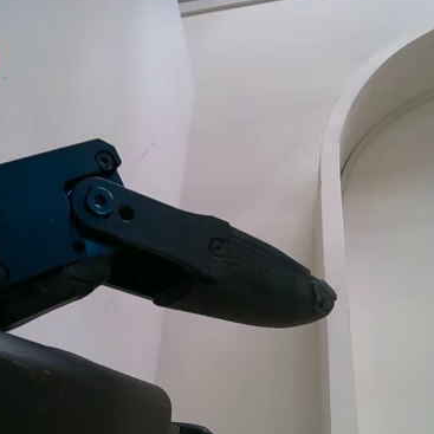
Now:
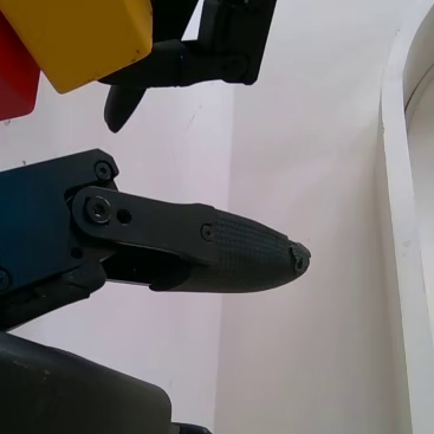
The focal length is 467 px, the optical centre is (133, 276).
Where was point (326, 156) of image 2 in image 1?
[270, 206]
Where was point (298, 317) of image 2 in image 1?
[233, 355]
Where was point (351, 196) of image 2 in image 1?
[290, 245]
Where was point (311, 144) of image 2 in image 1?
[257, 194]
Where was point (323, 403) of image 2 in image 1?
out of view
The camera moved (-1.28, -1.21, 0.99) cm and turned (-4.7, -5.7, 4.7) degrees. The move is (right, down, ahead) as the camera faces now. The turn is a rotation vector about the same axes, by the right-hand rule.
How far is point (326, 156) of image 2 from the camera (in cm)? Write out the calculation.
Same point in image 1: (270, 206)
Lens distortion: small
With the camera's turn undone = (270, 206) rotated by (4.7, 5.7, -4.7) degrees = (317, 149)
Parallax in x = 317 - 326 = -9 px, too small to triangulate
Estimated depth ≈ 73.9 cm
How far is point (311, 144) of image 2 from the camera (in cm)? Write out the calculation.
Same point in image 1: (257, 194)
Lens distortion: small
With the camera's turn undone = (257, 194) rotated by (4.7, 5.7, -4.7) degrees = (302, 138)
Parallax in x = 302 - 311 = -9 px, too small to triangulate
Estimated depth ≈ 75.6 cm
